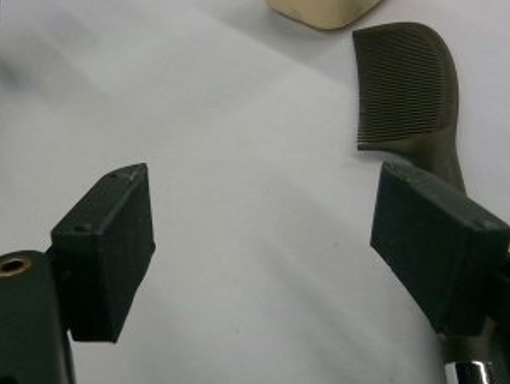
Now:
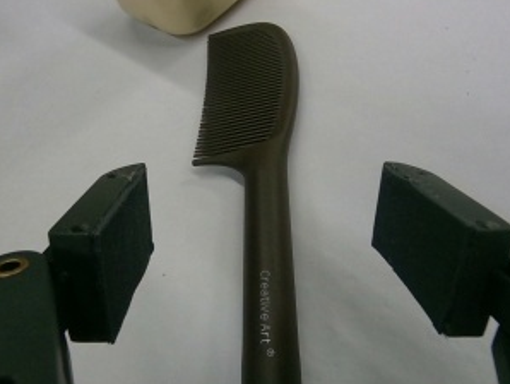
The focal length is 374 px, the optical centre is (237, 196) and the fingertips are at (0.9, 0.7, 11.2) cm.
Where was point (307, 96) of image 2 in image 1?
[467, 93]
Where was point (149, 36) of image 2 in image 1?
[289, 29]
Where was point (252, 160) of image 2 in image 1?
[421, 149]
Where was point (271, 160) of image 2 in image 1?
[441, 150]
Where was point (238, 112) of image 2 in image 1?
[398, 104]
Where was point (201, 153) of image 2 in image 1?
[364, 139]
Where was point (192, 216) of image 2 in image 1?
[357, 196]
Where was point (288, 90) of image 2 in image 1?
[448, 86]
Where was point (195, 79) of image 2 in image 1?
[344, 71]
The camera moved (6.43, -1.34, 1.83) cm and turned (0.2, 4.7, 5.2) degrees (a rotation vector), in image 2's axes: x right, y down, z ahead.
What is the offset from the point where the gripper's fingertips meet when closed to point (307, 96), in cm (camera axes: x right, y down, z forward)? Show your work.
Same point in image 1: (467, 93)
Lens distortion: small
Corrected for the turn = (467, 93) rotated by (-0.2, -4.7, -5.2) degrees = (417, 81)
Parallax in x = 417 - 307 = 110 px
Pixels from centre = 417 - 237 = 180 px
Depth = (focal length * move right - pixels from centre * move ahead) / parallax = (374 * 6.43 - 180 * 1.83) / 110 = (2404.82 - 329.4) / 110 = 2075.42 / 110 = 18.9 cm
Right of the camera = (x - centre x) * depth / focal length = (307 - 237) * 18.9 / 374 = 3.5 cm
Down from the camera = (y - centre y) * depth / focal length = (96 - 196) * 18.9 / 374 = -5.1 cm
Offset = (right, down, depth) - fingertips = (3.5, -5.1, 18.9) - (0.9, 0.7, 11.2) = (2.6, -5.8, 7.7) cm
Between the fingers? no
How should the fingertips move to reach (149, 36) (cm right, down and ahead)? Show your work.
Same point in image 1: (289, 29)
Lens distortion: small
Corrected for the turn = (289, 29) rotated by (-0.2, -4.7, -5.2) degrees = (243, 29)
Parallax in x = 243 - 149 = 94 px
Pixels from centre = 243 - 237 = 6 px
Depth = (focal length * move right - pixels from centre * move ahead) / parallax = (374 * 6.43 - 6 * 1.83) / 94 = (2404.82 - 10.98) / 94 = 2393.84 / 94 = 25.5 cm
Right of the camera = (x - centre x) * depth / focal length = (149 - 237) * 25.5 / 374 = -6.0 cm
Down from the camera = (y - centre y) * depth / focal length = (36 - 196) * 25.5 / 374 = -10.9 cm
Offset = (right, down, depth) - fingertips = (-6.0, -10.9, 25.5) - (0.9, 0.7, 11.2) = (-6.9, -11.6, 14.3) cm
Between the fingers? no
